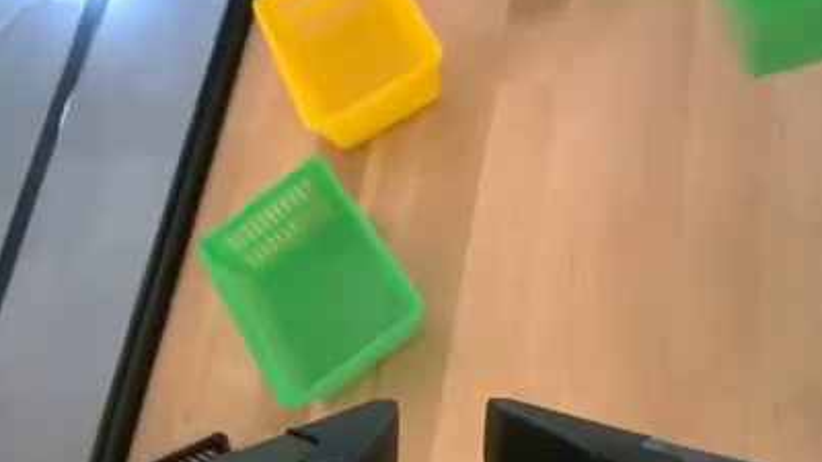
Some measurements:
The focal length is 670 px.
please estimate depth for the green basket @ x=319, y=294
No need to be exact.
roughly 50 cm

left or right of the gripper, the green basket @ x=319, y=294?
left

